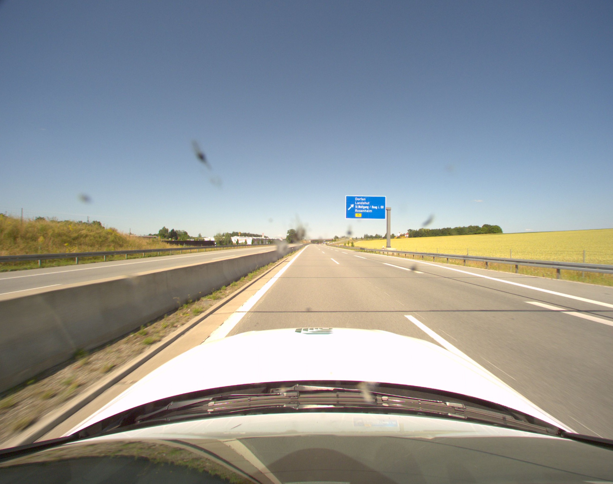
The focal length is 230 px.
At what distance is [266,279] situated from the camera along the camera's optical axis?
9583 mm

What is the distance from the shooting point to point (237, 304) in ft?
18.8

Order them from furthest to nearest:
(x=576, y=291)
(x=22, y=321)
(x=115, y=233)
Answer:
1. (x=115, y=233)
2. (x=576, y=291)
3. (x=22, y=321)

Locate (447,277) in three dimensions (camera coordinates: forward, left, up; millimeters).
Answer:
(10192, -6076, -1604)

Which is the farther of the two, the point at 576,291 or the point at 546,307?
the point at 576,291

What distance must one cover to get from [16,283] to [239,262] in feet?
25.0

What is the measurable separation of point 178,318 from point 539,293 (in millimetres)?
9674

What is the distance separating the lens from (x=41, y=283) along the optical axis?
8.00 m

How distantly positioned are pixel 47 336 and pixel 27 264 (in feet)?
63.8

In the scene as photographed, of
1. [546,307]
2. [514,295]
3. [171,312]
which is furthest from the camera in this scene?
[514,295]

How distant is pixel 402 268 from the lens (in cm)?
1382

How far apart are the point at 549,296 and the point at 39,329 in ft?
34.4

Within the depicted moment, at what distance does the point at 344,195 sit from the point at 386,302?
3503 centimetres

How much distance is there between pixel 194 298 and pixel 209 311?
939 millimetres

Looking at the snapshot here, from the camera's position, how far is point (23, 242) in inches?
646

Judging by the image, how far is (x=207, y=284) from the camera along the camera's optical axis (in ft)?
22.2

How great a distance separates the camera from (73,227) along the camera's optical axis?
71.3 feet

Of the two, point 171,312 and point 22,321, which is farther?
point 171,312

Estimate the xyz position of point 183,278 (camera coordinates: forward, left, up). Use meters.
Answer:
(5.70, 3.17, -0.94)

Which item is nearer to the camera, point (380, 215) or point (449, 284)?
point (449, 284)

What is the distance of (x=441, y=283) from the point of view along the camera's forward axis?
8539mm

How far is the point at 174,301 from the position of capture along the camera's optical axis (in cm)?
510

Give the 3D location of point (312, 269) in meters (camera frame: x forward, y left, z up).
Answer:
(13.37, -0.09, -1.64)
